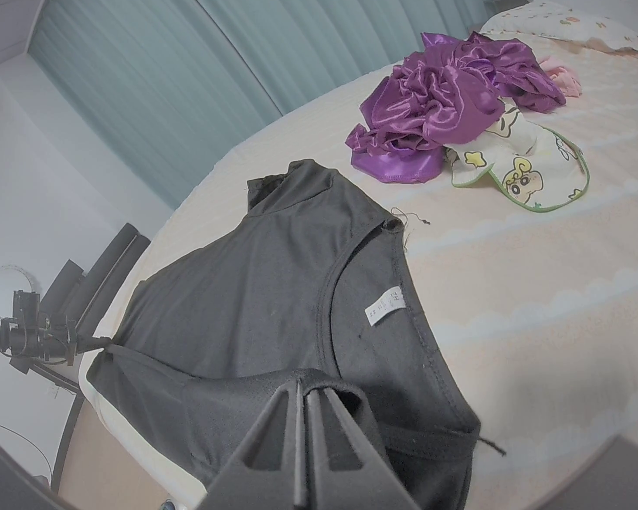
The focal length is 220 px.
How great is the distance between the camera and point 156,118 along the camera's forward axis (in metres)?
1.438

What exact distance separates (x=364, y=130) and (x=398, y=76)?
0.373ft

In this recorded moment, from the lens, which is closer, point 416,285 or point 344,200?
point 416,285

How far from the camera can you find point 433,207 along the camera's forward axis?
205mm

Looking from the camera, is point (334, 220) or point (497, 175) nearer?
point (497, 175)

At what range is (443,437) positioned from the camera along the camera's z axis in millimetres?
86

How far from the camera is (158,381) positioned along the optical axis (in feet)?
0.655

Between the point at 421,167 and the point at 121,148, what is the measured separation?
2645mm

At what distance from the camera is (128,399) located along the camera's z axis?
8.03 inches

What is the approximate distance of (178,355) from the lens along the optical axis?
0.223 metres

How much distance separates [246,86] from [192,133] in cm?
62.9

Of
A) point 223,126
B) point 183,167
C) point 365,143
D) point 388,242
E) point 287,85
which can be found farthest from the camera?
point 183,167

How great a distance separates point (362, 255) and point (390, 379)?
0.356 feet

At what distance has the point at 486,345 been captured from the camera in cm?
11.4

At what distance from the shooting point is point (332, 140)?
454 millimetres

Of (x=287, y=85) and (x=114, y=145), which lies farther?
(x=114, y=145)

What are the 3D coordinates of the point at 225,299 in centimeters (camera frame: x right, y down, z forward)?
(-11.2, 5.3, 25.5)

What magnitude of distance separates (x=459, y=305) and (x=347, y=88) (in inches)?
41.67

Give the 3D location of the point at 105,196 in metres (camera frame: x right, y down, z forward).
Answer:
(-2.080, -0.615, 1.615)

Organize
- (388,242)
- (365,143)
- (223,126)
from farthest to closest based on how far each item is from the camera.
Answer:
(223,126) → (365,143) → (388,242)

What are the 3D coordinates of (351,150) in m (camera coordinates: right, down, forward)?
(0.059, -0.180, 0.372)

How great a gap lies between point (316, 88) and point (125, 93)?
1599 millimetres

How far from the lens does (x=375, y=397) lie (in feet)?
0.388
